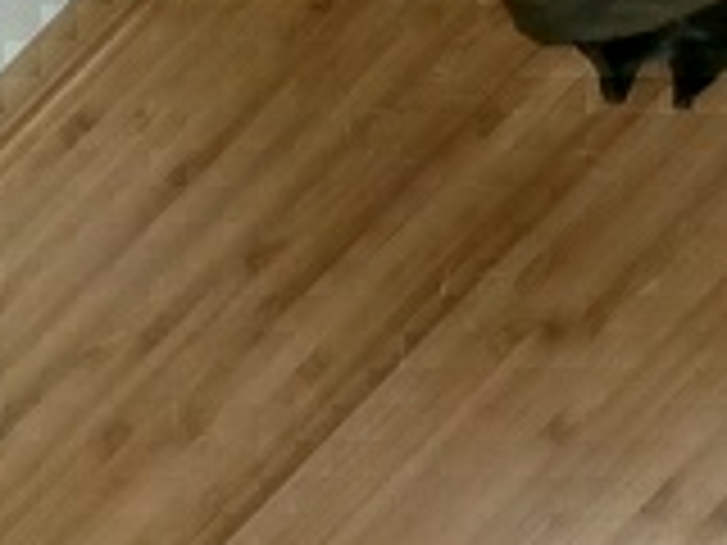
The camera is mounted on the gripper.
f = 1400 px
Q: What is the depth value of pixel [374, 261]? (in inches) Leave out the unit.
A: 16.9
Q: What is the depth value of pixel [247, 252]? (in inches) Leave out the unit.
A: 17.2
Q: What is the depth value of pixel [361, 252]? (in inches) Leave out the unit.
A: 16.9
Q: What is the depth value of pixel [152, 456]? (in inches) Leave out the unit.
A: 16.9
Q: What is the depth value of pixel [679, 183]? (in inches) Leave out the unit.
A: 16.4
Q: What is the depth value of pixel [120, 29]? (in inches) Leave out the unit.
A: 18.0
